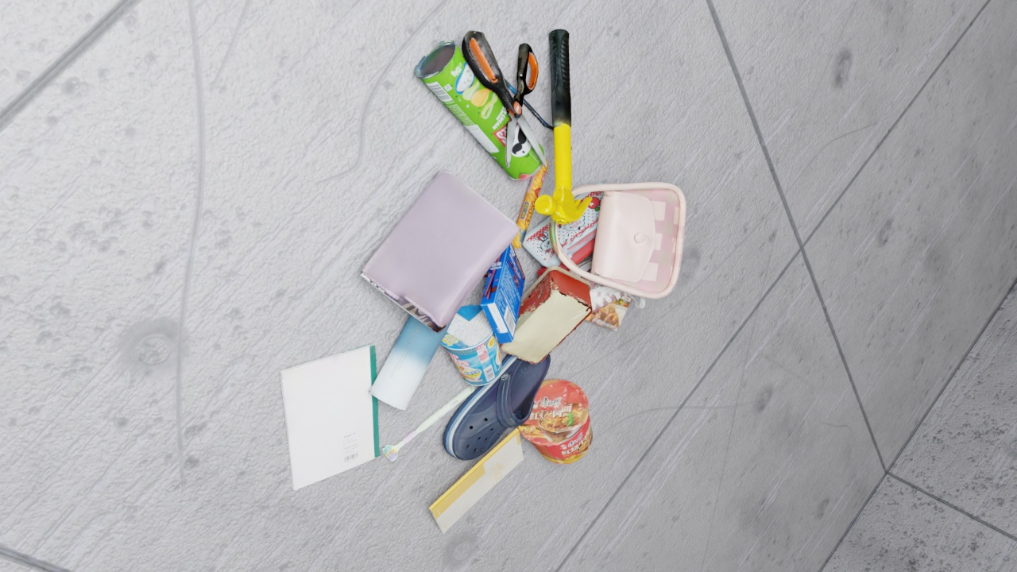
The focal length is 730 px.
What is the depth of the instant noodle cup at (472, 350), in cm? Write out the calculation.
Edges: (459, 308), (493, 380)
Real size across the view ≈ 13.0 cm
Size in pixels = √((493 - 459)² + (380 - 308)²) = 80 px
Depth = focal length × real size / size in pixels = 730 × 13.0 / 80 = 118.6 cm
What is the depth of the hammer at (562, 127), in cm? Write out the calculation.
Edges: (568, 34), (553, 220)
Real size across the view ≈ 28.3 cm
Size in pixels = √((568 - 553)² + (220 - 34)²) = 187 px
Depth = focal length × real size / size in pixels = 730 × 28.3 / 187 = 110.5 cm
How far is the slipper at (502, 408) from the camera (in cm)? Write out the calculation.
Edges: (449, 455), (550, 356)
Real size across the view ≈ 24.8 cm
Size in pixels = √((550 - 449)² + (455 - 356)²) = 141 px
Depth = focal length × real size / size in pixels = 730 × 24.8 / 141 = 128.4 cm
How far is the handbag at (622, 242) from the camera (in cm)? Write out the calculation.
Edges: (549, 237), (684, 237)
Real size across the view ≈ 22.2 cm
Size in pixels = 684 - 549 = 135 px
Depth = focal length × real size / size in pixels = 730 × 22.2 / 135 = 120.0 cm
